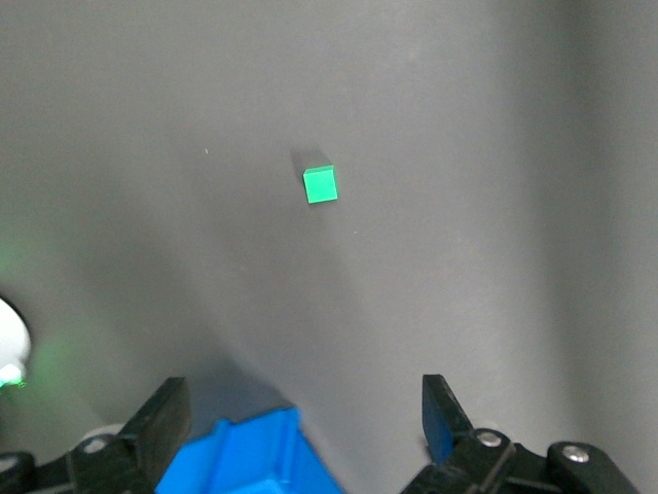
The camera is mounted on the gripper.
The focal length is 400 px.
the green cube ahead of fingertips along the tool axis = 12.4 inches
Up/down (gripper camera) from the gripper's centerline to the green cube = up
